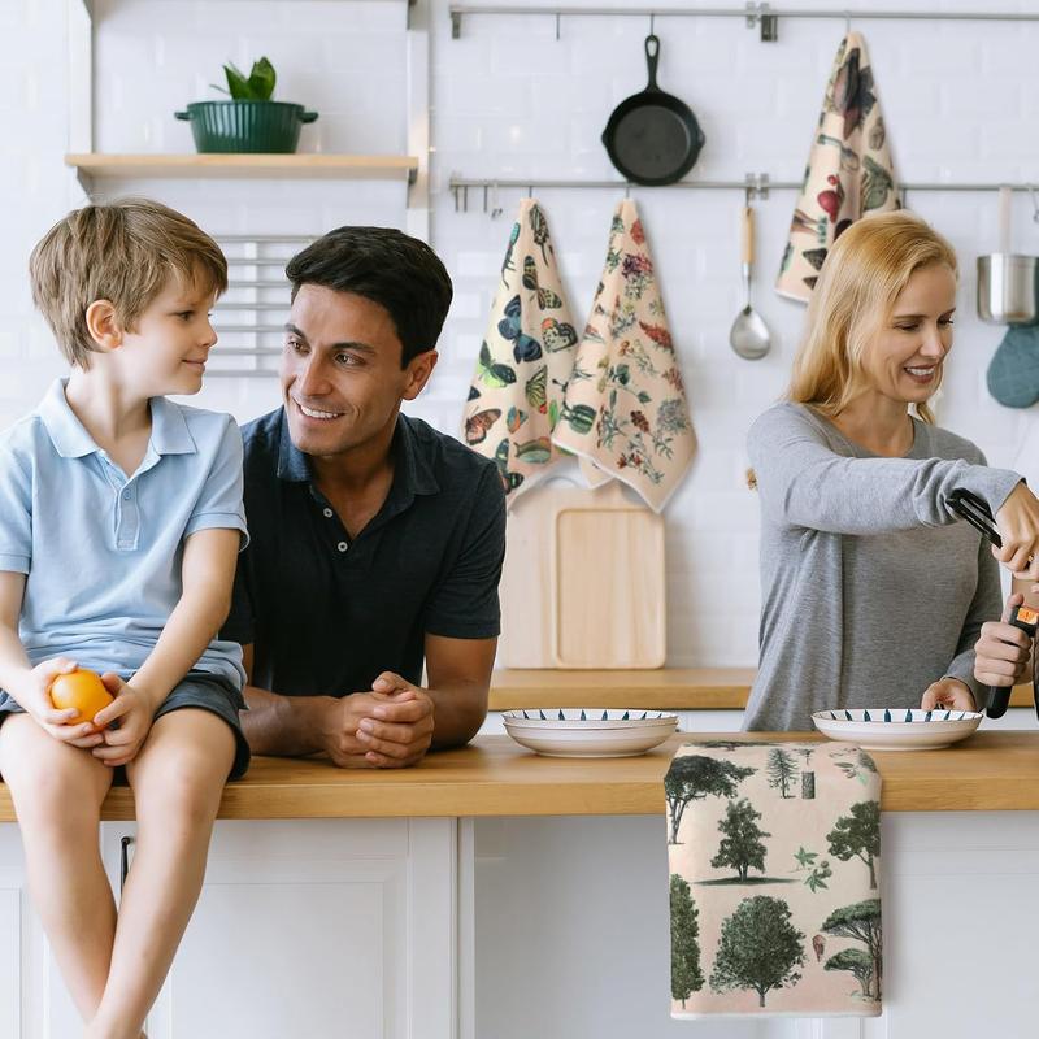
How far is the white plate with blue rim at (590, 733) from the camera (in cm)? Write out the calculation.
Endpoints: (504, 728), (677, 728)
Actual size ≈ 19.0 cm
Size in pixels = 677 - 504 = 173 px
Focal length ≈ 1500 px
Distance = focal length * actual size / size in pixels = 1500 * 19.0 / 173 = 164.7 cm
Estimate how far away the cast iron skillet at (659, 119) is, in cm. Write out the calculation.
Endpoints: (644, 40), (699, 154)
Actual size ≈ 29.7 cm
Size in pixels = sqrt((699 - 644)^2 + (154 - 40)^2) = 127 px
Distance = focal length * actual size / size in pixels = 1500 * 29.7 / 127 = 350.8 cm
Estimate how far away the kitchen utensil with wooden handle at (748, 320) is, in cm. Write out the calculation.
Endpoints: (744, 205), (763, 358)
Actual size ≈ 36.1 cm
Size in pixels = sqrt((763 - 744)^2 + (358 - 205)^2) = 154 px
Distance = focal length * actual size / size in pixels = 1500 * 36.1 / 154 = 351.6 cm
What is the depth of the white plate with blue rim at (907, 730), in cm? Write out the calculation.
Endpoints: (814, 727), (978, 727)
Actual size ≈ 18.4 cm
Size in pixels = 978 - 814 = 164 px
Distance = focal length * actual size / size in pixels = 1500 * 18.4 / 164 = 168.3 cm
